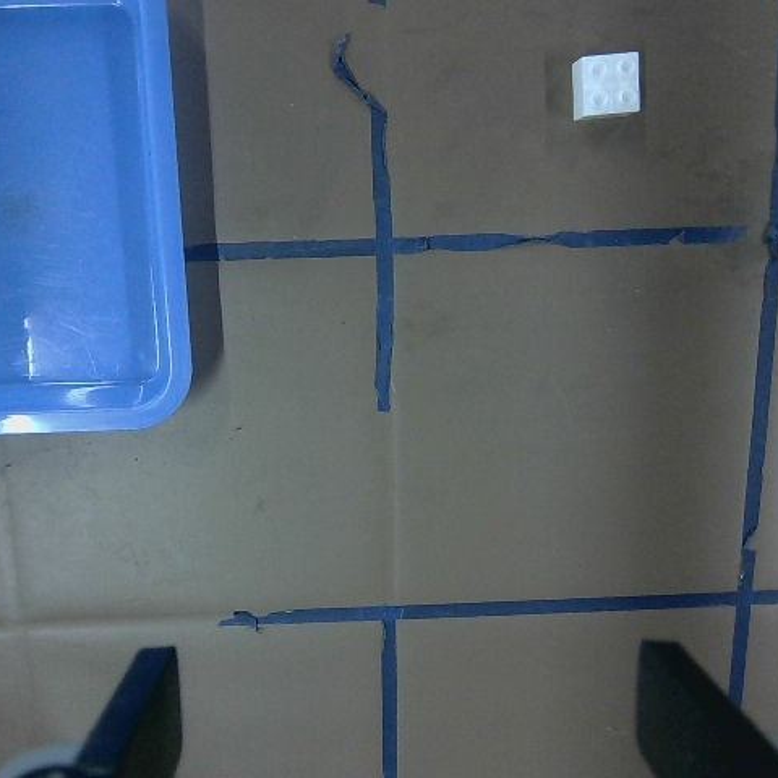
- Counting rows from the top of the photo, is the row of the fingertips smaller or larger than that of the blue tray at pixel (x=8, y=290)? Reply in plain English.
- The row number is larger for the fingertips.
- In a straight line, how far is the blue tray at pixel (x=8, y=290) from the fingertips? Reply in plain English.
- Measured at the fingertips, my distance to the blue tray at pixel (x=8, y=290) is 385 millimetres.
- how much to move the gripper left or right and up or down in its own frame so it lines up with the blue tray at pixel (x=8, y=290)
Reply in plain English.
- The sideways and vertical offset from the gripper's axis to the blue tray at pixel (x=8, y=290) is 219 millimetres left and 90 millimetres up.
